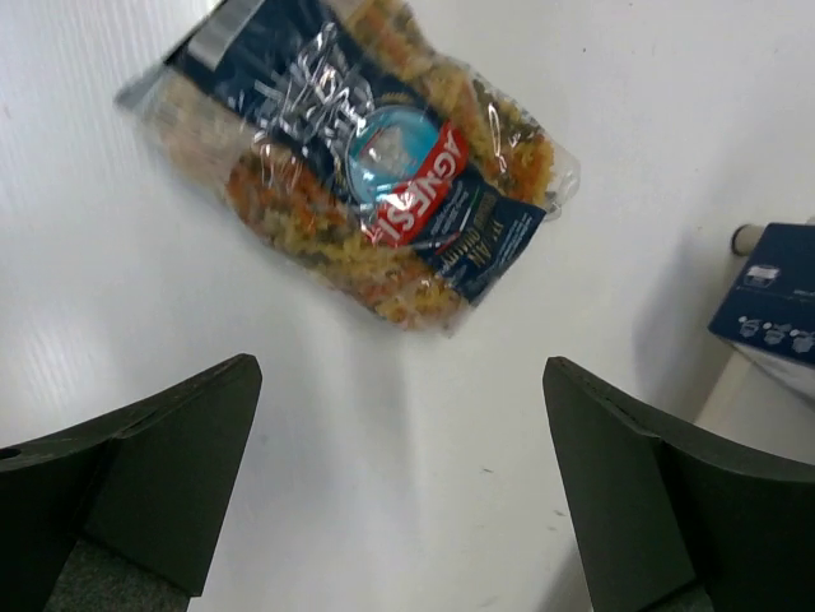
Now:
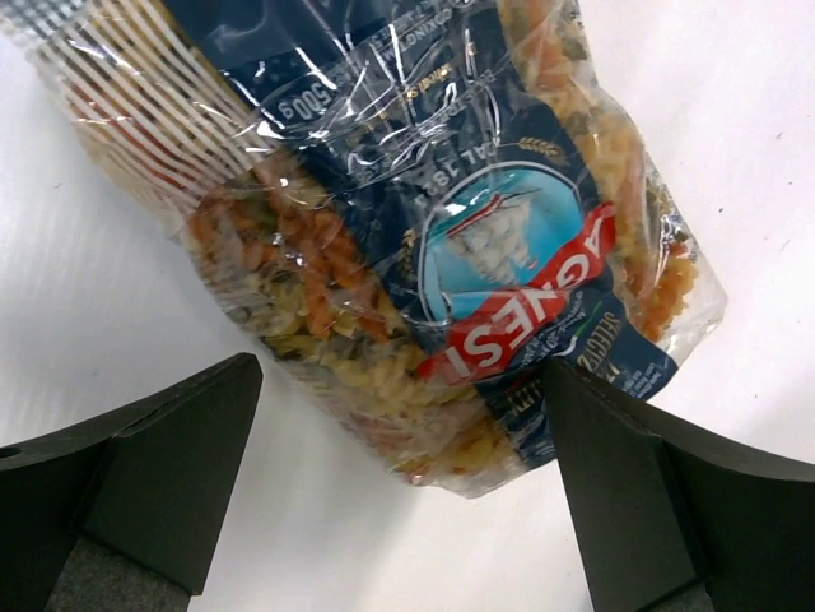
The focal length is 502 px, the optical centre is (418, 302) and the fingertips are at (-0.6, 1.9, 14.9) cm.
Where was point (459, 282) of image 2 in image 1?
[373, 180]
